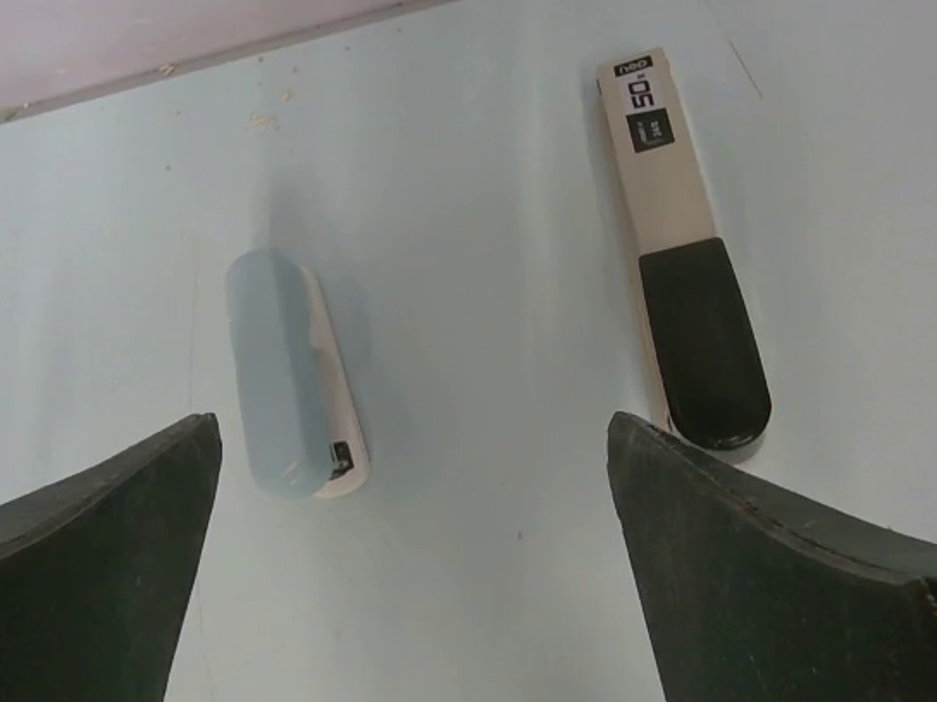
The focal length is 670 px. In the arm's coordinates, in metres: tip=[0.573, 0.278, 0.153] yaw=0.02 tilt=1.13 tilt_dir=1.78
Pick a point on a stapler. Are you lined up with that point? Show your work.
Stapler: pixel (288, 375)
Going straight down, the gripper lands at: (535, 446)
Offset right in the image ≈ -0.087 m
Offset up in the image ≈ 0.029 m
Image right, in the arm's axes = (cos(yaw), sin(yaw)) = (cos(0.02), sin(0.02)) = (1.000, 0.020)
Image up, in the arm's axes = (-sin(yaw), cos(yaw)) = (-0.020, 1.000)
Move = offset right × image right + offset up × image up = -0.087 × (1.000, 0.020) + 0.029 × (-0.020, 1.000) = (-0.088, 0.027) m
New position = tip + move = (0.573, 0.278) + (-0.088, 0.027) = (0.485, 0.305) m
Distance to move = √((-0.088)² + 0.027²) = 0.092 m
Lined up (within 0.02 m)? 0.092 ≥ 0.02, so no
